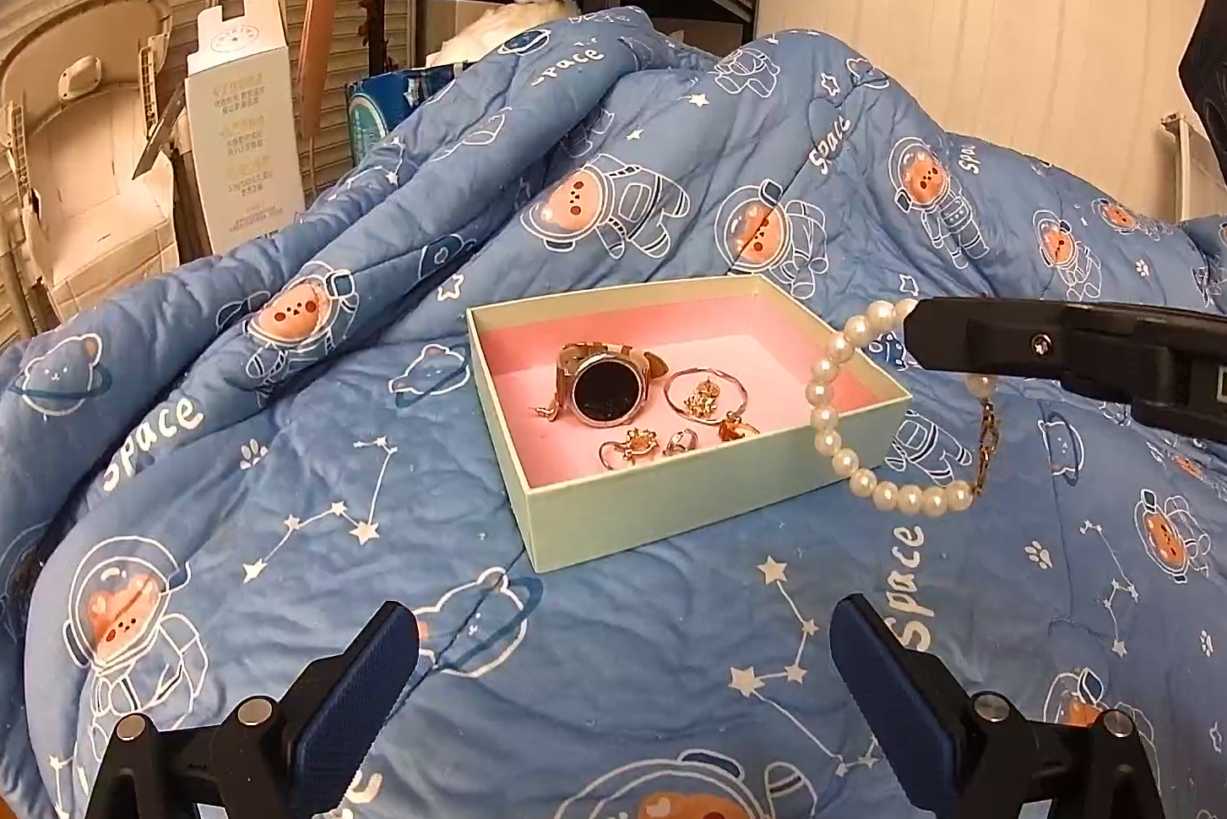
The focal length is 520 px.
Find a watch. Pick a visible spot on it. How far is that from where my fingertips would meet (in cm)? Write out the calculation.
Where the fingertips would meet: pixel (624, 588), depth ≈ 13.1 cm
Watch: pixel (600, 382), depth ≈ 26.3 cm
Ahead = object depth − fingertip depth = 26.3 − 13.1 = 13.2 cm
Right of the fingertips ≈ -1.2 cm
Down from the fingertips ≈ -7.1 cm
Distance = √(ahead² + right² + down²) = √(13.2² + (-1.2)² + (-7.1)²) = 15.0 cm
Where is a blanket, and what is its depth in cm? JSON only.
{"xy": [624, 763], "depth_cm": 14.5}
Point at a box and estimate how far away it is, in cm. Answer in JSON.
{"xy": [577, 511], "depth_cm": 18.9}
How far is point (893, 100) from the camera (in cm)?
34.8
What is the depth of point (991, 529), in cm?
23.2
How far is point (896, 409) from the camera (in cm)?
23.5
